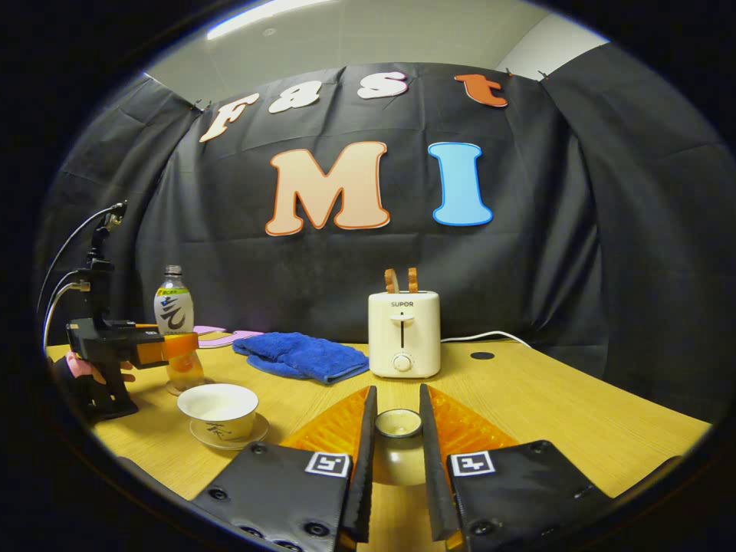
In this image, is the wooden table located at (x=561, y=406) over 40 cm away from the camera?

No

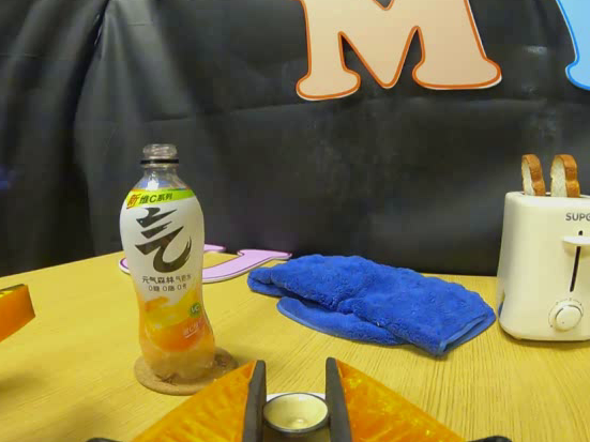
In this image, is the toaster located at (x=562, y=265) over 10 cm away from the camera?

Yes

